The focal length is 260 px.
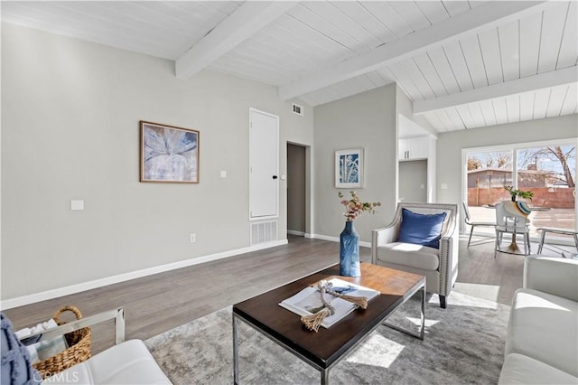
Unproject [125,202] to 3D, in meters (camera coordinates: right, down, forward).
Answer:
(-1.99, 0.13, 3.14)

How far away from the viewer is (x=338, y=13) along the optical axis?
280cm

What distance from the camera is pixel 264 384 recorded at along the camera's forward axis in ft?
4.73

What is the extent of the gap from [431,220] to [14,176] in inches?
164

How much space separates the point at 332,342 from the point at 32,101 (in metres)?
3.45

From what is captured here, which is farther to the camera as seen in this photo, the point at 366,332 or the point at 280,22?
the point at 280,22

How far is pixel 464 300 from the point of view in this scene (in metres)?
2.48

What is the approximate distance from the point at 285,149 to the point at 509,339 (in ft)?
14.3

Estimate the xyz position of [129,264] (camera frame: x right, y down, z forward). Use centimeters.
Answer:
(-195, 88, 316)

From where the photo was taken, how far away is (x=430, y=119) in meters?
5.90

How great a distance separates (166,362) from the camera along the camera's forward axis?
162 centimetres

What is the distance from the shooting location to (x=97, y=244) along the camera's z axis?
2938 millimetres

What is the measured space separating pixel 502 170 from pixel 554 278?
5465 millimetres

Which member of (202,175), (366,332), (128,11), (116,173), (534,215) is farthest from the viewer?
(534,215)

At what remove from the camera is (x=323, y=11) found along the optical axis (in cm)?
278

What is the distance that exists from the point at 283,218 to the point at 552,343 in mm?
4194

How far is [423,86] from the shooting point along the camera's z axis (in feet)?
15.0

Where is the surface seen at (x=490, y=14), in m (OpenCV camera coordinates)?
(2.02, -1.79, 2.60)

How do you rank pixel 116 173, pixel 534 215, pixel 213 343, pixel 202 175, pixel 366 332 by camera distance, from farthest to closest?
pixel 534 215, pixel 202 175, pixel 116 173, pixel 213 343, pixel 366 332

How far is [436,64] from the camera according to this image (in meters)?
3.93

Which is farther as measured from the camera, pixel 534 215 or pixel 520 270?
pixel 534 215

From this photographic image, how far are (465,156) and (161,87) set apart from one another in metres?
6.64

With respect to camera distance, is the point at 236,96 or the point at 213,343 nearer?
the point at 213,343
